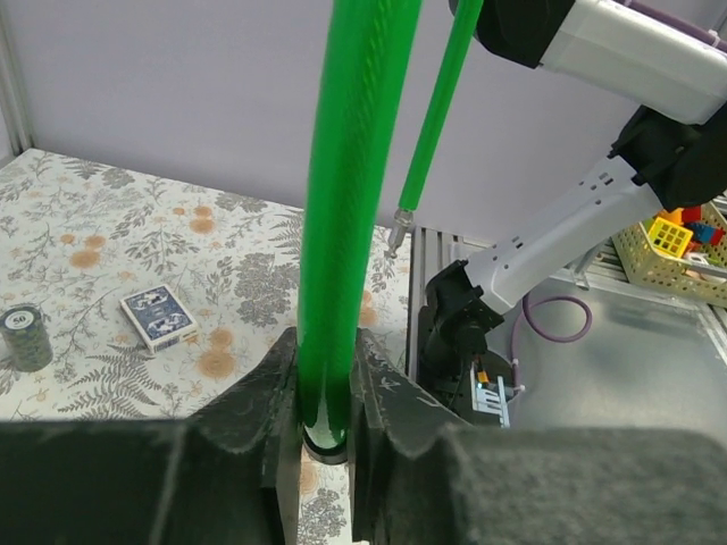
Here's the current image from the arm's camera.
Q1. Give me the range from the camera to point (719, 401). Report lengths in inches. No need to be exact.
A1. 28 inches

Q2. In this picture, how far from the camera is point (600, 352) (inches)? No need to be exact.
A2. 29 inches

Q3. I want to know how far point (125, 191) is from the camera. Report lengths in inches. No need to be exact.
A3. 32 inches

Q4. Find the distance between point (318, 513) and the camera. Report lengths in inches. No need to be exact.
A4. 19 inches

Q5. Tell me how far into the scene point (709, 340) sits, measured from the camera. Report lengths in inches. No need to be exact.
A5. 33 inches

Q6. point (686, 240) further than 60 inches from cam
A6. no

Q7. In the actual world, point (456, 514) is how far from point (600, 352) (inches)? No need to be exact.
A7. 32 inches

